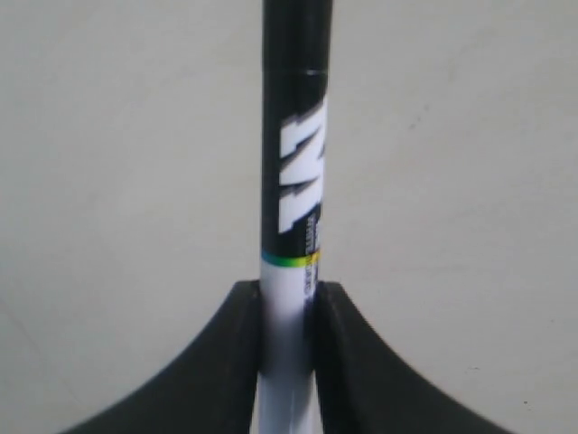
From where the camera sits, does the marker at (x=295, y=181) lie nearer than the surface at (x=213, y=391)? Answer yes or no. No
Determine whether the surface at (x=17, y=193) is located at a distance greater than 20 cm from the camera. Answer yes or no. Yes
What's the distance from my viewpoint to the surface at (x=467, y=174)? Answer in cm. Around 23 cm
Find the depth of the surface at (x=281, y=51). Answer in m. Around 0.08 m
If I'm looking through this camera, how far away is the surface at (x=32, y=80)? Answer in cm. Around 29 cm
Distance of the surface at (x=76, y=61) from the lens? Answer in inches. Around 11 in
